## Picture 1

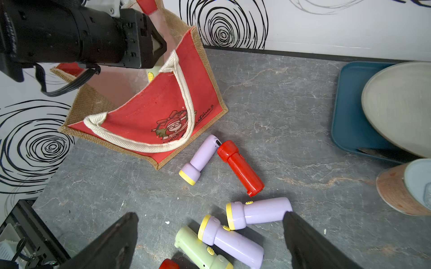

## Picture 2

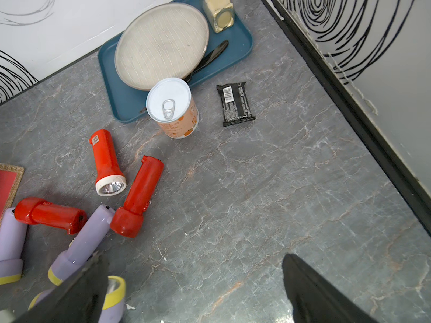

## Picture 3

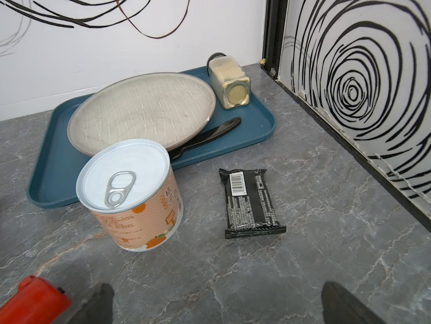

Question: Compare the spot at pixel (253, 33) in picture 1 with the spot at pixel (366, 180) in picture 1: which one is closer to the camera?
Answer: the spot at pixel (366, 180) in picture 1

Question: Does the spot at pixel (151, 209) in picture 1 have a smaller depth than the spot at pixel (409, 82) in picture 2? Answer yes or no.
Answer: no

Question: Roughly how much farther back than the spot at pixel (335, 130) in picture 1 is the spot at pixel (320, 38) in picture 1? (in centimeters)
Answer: about 8.1 centimeters

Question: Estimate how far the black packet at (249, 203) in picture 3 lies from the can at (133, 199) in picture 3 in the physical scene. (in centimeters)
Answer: about 10.4 centimeters

